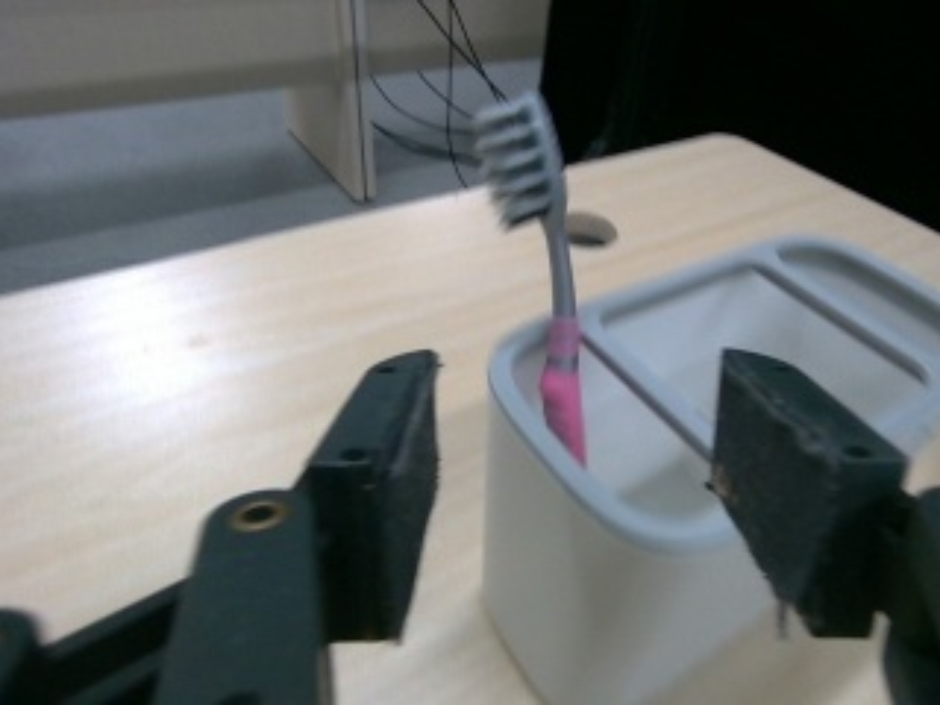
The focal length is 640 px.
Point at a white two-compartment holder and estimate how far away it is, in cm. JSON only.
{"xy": [627, 591], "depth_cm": 14.7}
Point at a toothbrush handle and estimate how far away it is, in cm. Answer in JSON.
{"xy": [562, 374], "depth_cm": 16.6}
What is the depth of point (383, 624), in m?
0.077
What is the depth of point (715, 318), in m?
0.220
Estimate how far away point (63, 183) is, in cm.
169.0
